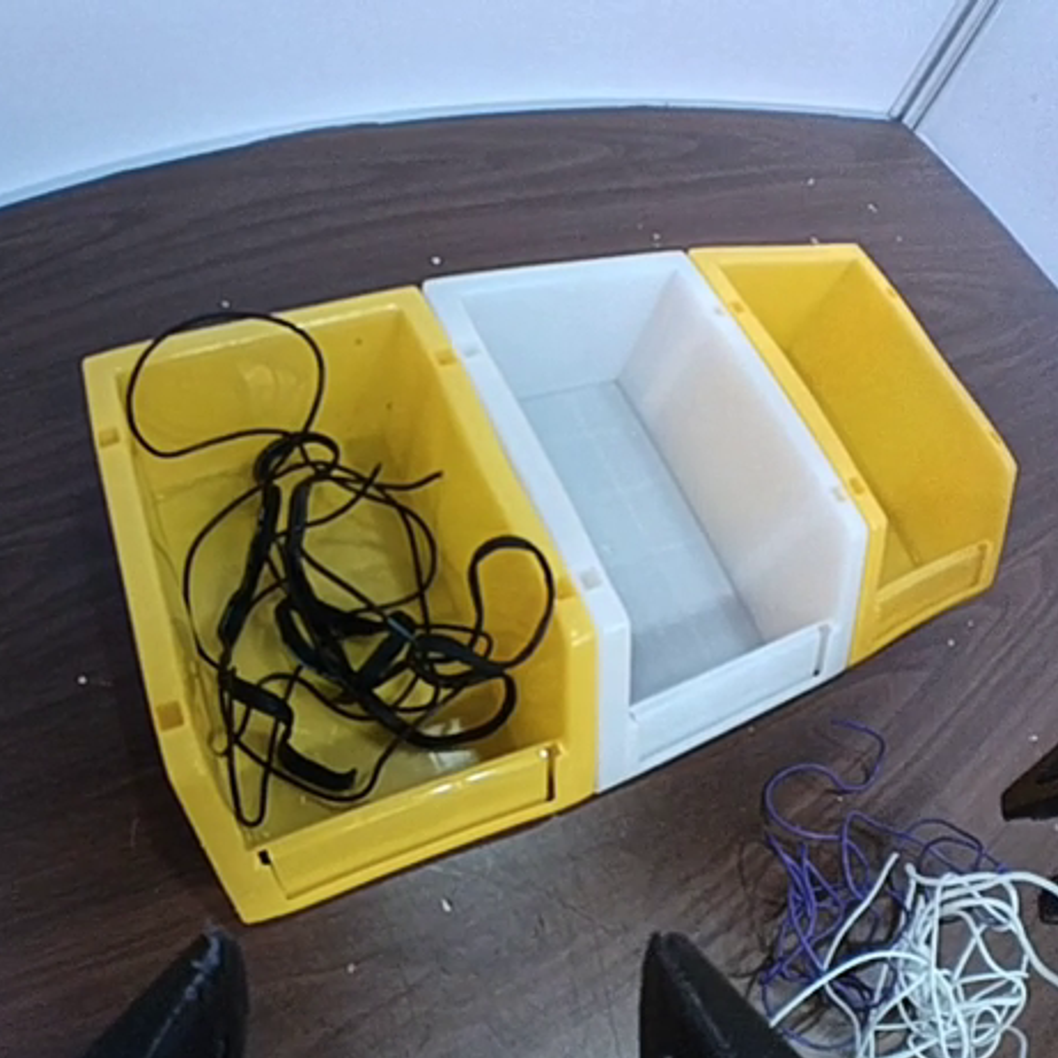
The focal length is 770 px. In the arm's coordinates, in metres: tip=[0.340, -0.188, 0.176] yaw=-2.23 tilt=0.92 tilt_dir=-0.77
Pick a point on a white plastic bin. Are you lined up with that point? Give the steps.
White plastic bin: at (708, 529)
Spot straight below the gripper: (368, 957)
Error right in the image ≈ 0.140 m
Error up in the image ≈ 0.175 m
Image right, in the arm's axes = (cos(yaw), sin(yaw)) = (cos(-2.23), sin(-2.23)) = (-0.612, -0.790)
Image up, in the arm's axes = (-sin(yaw), cos(yaw)) = (0.790, -0.612)
Move = error right · image right + error up · image up = 0.140 · (-0.612, -0.790) + 0.175 · (0.790, -0.612) = (0.053, -0.218) m
New position = tip + move = (0.340, -0.188) + (0.053, -0.218) = (0.393, -0.406) m
Length of the move = √(0.053² + (-0.218)²) = 0.224 m
Lined up (within 0.02 m)? 0.224 ≥ 0.02, so no
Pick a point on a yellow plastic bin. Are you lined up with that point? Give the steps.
Yellow plastic bin: at (923, 460)
Spot straight below the gripper: (368, 957)
Error right in the image ≈ 0.257 m
Error up in the image ≈ 0.209 m
Image right, in the arm's axes = (cos(yaw), sin(yaw)) = (cos(-2.23), sin(-2.23)) = (-0.612, -0.790)
Image up, in the arm's axes = (-sin(yaw), cos(yaw)) = (0.790, -0.612)
Move = error right · image right + error up · image up = 0.257 · (-0.612, -0.790) + 0.209 · (0.790, -0.612) = (0.008, -0.331) m
New position = tip + move = (0.340, -0.188) + (0.008, -0.331) = (0.348, -0.519) m
Length of the move = √(0.008² + (-0.331)²) = 0.331 m
Lined up (within 0.02 m)? 0.331 ≥ 0.02, so no
